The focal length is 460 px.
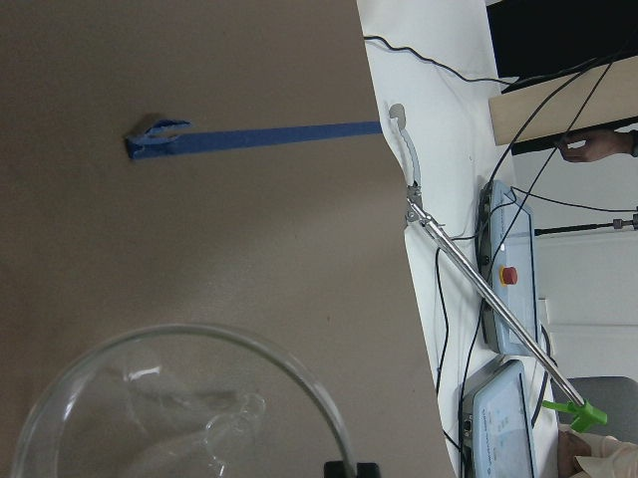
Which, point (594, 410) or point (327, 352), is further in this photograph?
point (594, 410)

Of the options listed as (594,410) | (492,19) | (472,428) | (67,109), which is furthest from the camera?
(492,19)

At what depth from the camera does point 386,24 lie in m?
0.612

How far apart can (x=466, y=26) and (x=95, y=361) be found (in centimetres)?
86.2

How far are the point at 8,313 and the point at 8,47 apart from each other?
0.101 m

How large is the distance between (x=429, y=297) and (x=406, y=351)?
278mm

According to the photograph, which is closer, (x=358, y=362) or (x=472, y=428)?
(x=358, y=362)

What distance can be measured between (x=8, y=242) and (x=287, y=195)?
151mm

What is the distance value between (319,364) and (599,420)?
85.1 cm

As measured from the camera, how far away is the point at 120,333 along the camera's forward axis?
0.197 metres

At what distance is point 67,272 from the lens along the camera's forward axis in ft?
0.602

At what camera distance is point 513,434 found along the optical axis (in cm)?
74.9

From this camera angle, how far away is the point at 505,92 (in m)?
0.924

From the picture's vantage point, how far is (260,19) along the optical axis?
11.04 inches

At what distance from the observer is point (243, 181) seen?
258 mm

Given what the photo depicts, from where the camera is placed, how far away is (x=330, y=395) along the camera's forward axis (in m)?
0.295

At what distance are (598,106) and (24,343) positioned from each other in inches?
35.69

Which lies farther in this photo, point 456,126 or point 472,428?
point 456,126

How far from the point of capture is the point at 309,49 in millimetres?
313

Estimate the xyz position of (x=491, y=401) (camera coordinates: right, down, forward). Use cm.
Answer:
(25.9, 24.2, 69.4)

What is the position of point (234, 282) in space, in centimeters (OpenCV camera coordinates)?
(-4.5, 2.2, 24.6)

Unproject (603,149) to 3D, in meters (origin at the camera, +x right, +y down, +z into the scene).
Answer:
(0.744, -0.239, 1.207)

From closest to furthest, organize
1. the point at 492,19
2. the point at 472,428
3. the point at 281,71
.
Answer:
the point at 281,71 → the point at 472,428 → the point at 492,19
